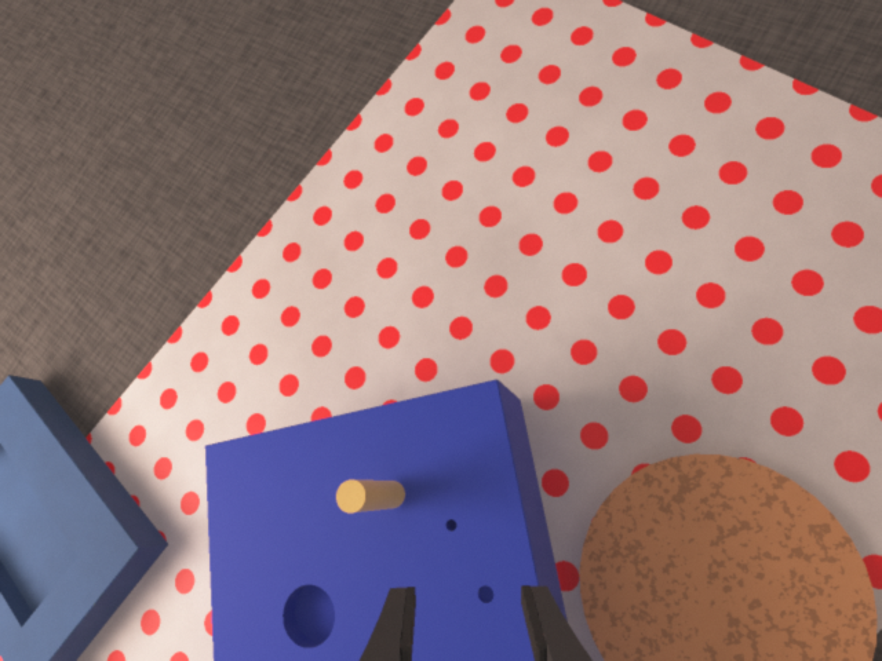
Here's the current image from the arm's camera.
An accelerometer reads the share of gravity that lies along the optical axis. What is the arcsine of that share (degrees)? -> 68°
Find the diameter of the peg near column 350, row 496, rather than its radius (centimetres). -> 1.0 centimetres
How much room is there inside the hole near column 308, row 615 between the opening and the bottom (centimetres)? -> 0.9 centimetres
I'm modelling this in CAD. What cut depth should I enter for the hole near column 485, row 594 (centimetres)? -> 0.3 centimetres
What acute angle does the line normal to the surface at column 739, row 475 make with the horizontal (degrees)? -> 90°
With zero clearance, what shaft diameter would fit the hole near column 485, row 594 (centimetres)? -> 0.5 centimetres
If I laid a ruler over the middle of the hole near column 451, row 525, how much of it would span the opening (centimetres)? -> 0.4 centimetres
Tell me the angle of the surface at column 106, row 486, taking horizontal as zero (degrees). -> 90°
